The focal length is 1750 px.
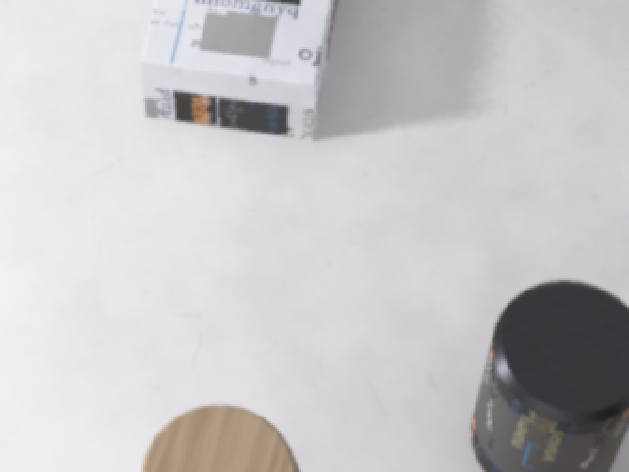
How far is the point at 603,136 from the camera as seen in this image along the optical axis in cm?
102.2

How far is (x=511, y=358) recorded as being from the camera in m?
0.829

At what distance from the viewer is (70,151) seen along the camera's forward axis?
1007 mm

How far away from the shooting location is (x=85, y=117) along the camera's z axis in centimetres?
101.9

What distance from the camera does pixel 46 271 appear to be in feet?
3.177

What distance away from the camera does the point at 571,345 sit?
833 millimetres

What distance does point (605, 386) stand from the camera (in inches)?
32.41

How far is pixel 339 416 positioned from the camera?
0.931 metres
